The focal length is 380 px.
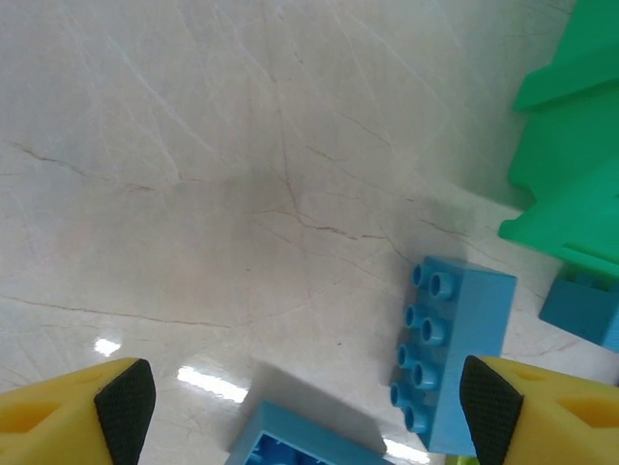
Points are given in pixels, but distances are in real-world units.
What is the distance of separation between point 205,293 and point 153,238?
0.092ft

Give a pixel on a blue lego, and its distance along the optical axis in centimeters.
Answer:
(455, 354), 12.7 centimeters

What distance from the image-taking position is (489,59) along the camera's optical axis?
0.148 metres

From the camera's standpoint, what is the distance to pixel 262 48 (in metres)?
0.139

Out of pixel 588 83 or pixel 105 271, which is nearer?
pixel 588 83

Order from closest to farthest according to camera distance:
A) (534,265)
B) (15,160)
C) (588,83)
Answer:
(588,83) < (15,160) < (534,265)

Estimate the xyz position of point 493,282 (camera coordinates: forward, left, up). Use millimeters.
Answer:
(125, -63, -16)

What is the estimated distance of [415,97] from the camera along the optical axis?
0.147m

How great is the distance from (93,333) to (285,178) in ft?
0.307

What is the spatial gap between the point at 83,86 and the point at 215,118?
0.047 metres

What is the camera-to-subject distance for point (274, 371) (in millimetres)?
151

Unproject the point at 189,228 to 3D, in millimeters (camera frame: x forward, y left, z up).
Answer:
(143, 43, 2)

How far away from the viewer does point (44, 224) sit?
137mm

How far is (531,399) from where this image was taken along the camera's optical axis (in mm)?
67

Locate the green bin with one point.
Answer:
(571, 174)

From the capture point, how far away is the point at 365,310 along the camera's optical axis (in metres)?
0.153

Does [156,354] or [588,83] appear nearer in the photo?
[588,83]

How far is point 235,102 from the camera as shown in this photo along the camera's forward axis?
0.140m

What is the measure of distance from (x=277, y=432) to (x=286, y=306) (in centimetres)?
4.4
